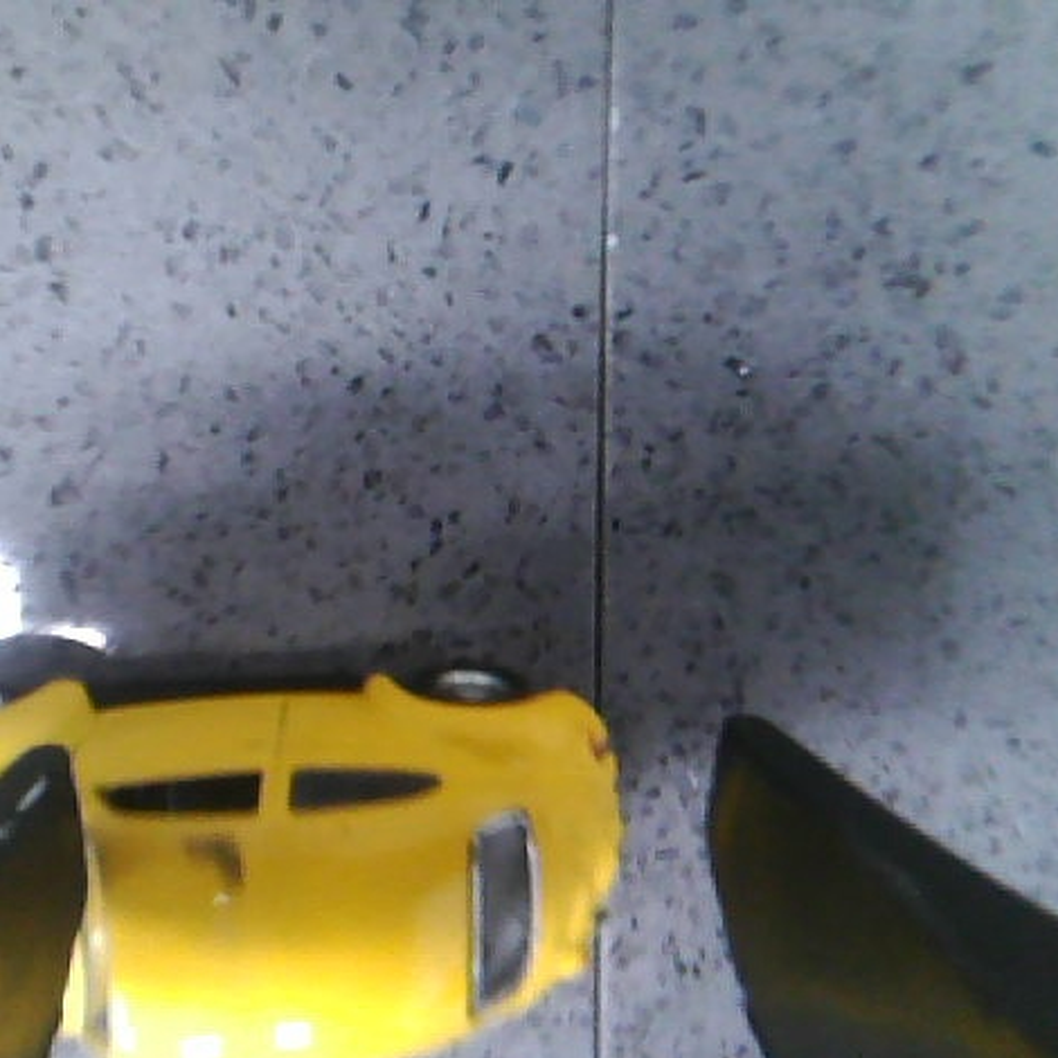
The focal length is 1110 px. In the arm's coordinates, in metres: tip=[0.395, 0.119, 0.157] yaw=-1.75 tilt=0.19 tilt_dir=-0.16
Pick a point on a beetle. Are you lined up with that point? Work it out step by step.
Beetle: at (329, 890)
Going straight down, the gripper lands at: (414, 768)
Gap right in the picture ≈ -0.009 m
Gap up in the picture ≈ -0.008 m
Picture right, in the arm's axes = (cos(yaw), sin(yaw)) = (cos(-1.75), sin(-1.75)) = (-0.178, -0.984)
Picture up, in the arm's axes = (-sin(yaw), cos(yaw)) = (0.984, -0.178)
Move = gap right · picture right + gap up · picture up = -0.009 · (-0.178, -0.984) + (-0.008) · (0.984, -0.178) = (-0.006, 0.010) m
Target = tip + move = (0.395, 0.119) + (-0.006, 0.010) = (0.389, 0.129) m
Length of the move = √((-0.006)² + 0.010²) = 0.012 m
Lined up (within 0.02 m)? 0.012 < 0.02, so yes
